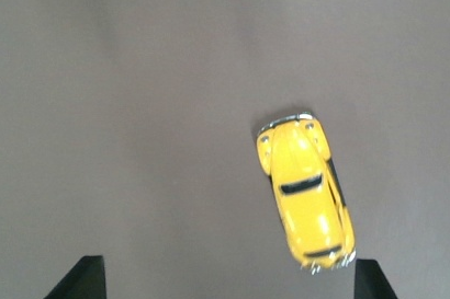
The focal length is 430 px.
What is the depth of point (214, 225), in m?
0.313
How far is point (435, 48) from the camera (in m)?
0.279
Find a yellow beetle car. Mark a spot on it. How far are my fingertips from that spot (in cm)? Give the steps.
Where the fingertips would meet: at (233, 267), depth ≈ 16.4 cm
Yellow beetle car: at (292, 144), depth ≈ 26.7 cm
Forward = object depth − fingertip depth = 26.7 − 16.4 = 10.3 cm
Right of the fingertips ≈ 3.0 cm
Down from the fingertips ≈ -4.1 cm
Total distance = √(forward² + right² + down²) = √(10.3² + 3.0² + (-4.1)²) = 11.5 cm
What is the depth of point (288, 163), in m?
0.266
